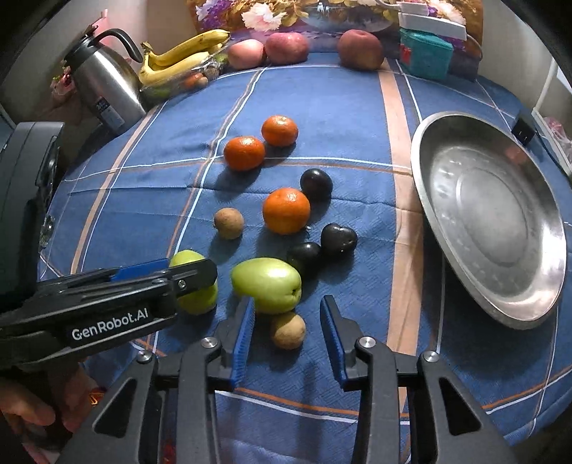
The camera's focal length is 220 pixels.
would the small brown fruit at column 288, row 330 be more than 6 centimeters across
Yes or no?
No

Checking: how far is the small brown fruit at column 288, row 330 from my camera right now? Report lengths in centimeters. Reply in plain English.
Somewhere near 14 centimeters.

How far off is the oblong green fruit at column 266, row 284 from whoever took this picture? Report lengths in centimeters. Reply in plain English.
I'd say 13 centimeters.

